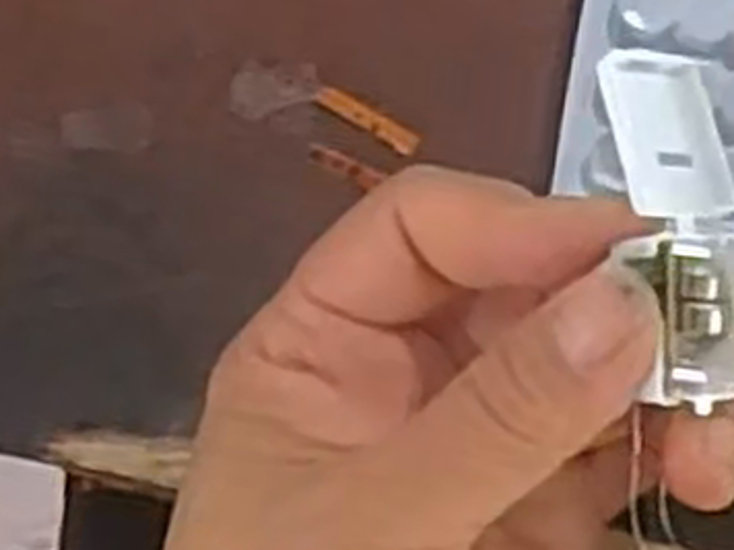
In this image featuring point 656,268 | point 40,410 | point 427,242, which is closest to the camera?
point 656,268

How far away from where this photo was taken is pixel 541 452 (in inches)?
9.17

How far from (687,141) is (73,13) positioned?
0.136 m

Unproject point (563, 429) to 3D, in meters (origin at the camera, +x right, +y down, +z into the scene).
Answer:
(0.029, 0.023, 0.232)

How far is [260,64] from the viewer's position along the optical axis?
12.41 inches

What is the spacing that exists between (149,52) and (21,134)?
1.19 inches

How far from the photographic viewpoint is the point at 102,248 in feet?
1.036

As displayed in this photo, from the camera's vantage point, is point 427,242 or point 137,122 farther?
point 137,122

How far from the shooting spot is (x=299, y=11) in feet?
1.036

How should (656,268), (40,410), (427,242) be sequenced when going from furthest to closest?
(40,410) > (427,242) > (656,268)

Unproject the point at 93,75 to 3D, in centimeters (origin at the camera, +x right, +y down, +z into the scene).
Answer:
(-5.4, -4.0, 31.9)

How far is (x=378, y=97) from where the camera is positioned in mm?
315

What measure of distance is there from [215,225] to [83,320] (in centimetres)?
3.2

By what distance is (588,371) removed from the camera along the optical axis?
0.759ft

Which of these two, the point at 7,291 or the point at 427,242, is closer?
the point at 427,242

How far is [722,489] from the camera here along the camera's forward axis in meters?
0.235

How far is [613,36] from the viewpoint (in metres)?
0.307

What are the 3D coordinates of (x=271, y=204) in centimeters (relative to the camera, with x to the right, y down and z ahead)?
(-1.9, -1.4, 31.2)

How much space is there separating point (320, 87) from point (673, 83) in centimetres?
8.8

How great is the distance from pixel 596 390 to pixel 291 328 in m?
0.058

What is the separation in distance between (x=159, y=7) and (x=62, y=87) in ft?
0.083

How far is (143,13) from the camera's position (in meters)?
0.318

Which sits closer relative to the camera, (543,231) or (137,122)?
(543,231)
